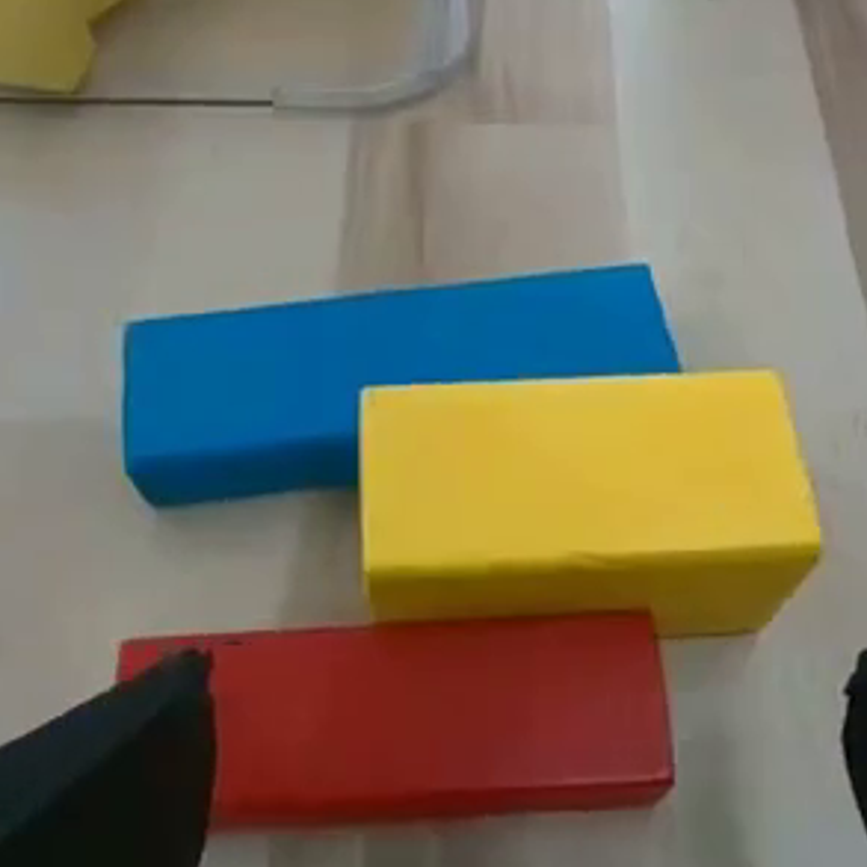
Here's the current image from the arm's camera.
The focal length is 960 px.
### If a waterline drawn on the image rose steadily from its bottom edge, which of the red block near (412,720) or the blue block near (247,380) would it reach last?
The blue block.

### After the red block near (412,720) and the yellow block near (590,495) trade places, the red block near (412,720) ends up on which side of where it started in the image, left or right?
Right.

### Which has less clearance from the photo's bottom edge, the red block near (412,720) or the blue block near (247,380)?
The red block.

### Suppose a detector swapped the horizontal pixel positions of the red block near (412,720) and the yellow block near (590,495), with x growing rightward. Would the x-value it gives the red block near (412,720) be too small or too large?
Too large.

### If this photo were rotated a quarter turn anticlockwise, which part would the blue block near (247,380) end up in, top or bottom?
Bottom.

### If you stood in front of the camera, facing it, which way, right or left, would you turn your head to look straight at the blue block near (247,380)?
Right.

